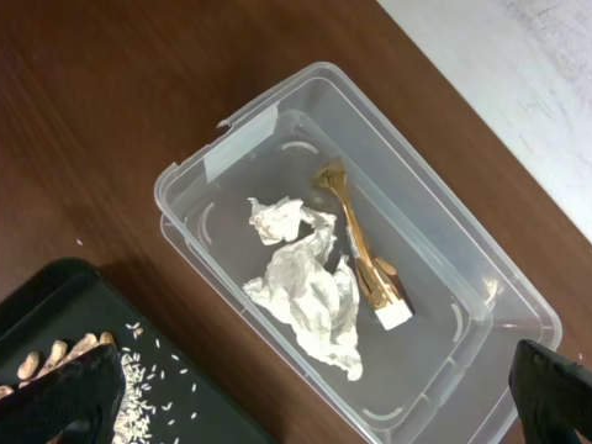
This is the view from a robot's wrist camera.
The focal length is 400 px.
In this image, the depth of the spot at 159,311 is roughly thirty-six centimetres.
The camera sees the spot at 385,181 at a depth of forty centimetres.
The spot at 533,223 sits forty-seven centimetres from the camera.
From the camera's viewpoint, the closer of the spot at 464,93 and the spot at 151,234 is the spot at 151,234.
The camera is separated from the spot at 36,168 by thirty-seven centimetres.
